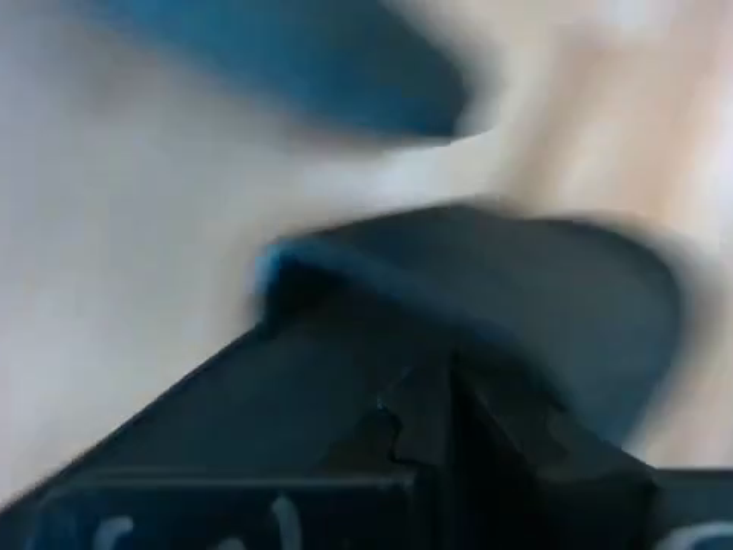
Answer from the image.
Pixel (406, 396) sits 7.8 centimetres from the camera.
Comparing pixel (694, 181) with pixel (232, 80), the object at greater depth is pixel (694, 181).
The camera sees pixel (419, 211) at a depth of 18.1 centimetres.
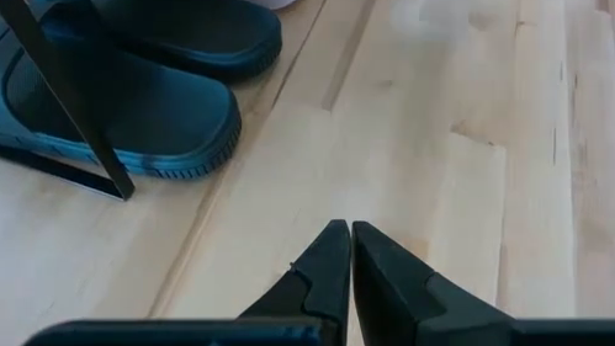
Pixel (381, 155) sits 28.2 centimetres from the camera.
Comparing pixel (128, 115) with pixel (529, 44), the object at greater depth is pixel (529, 44).
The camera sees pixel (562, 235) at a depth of 25.6 centimetres.
